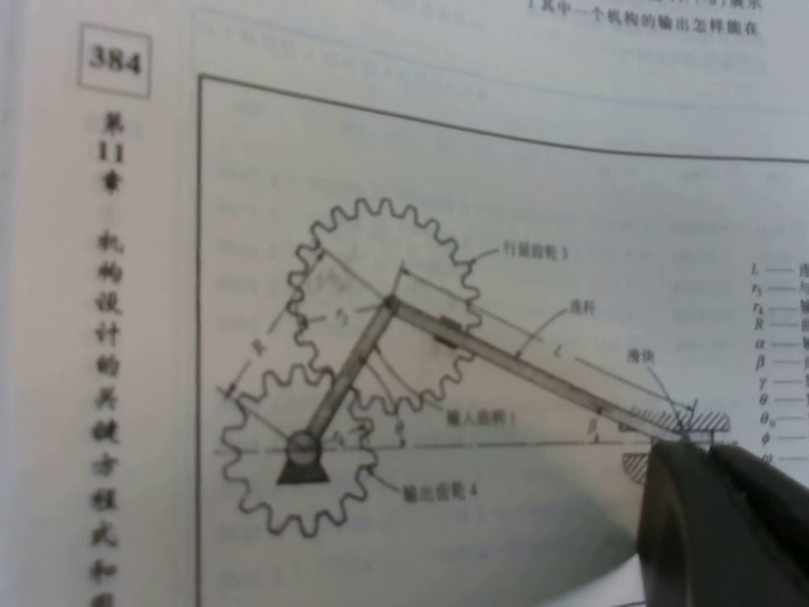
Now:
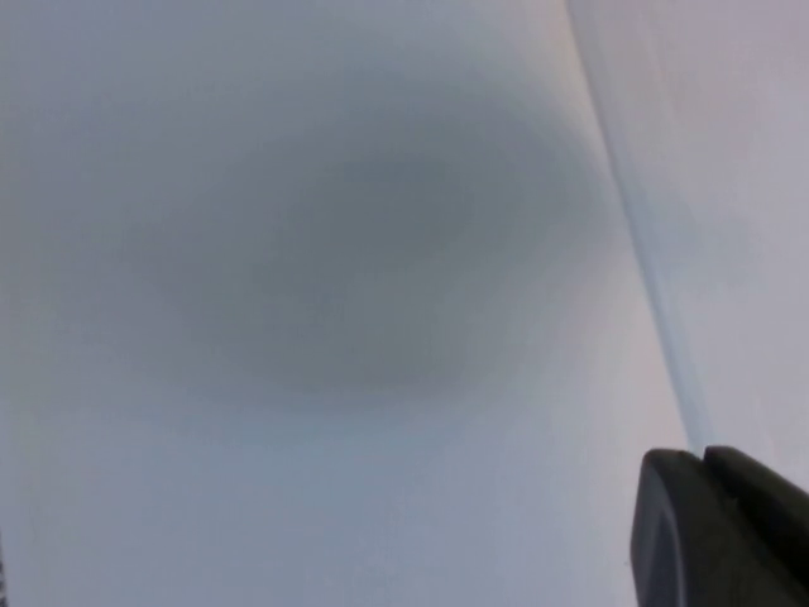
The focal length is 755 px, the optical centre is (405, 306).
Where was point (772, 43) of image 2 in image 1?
out of view
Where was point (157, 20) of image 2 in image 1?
out of view
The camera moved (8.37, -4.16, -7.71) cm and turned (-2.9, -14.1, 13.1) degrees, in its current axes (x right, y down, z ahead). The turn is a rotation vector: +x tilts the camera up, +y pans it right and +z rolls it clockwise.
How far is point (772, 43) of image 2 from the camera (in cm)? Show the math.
In image 1: out of view, so can't triangulate
Estimated depth ~ 26.8 cm
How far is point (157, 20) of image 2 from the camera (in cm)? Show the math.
In image 1: out of view, so can't triangulate
Estimated depth ~ 22.0 cm
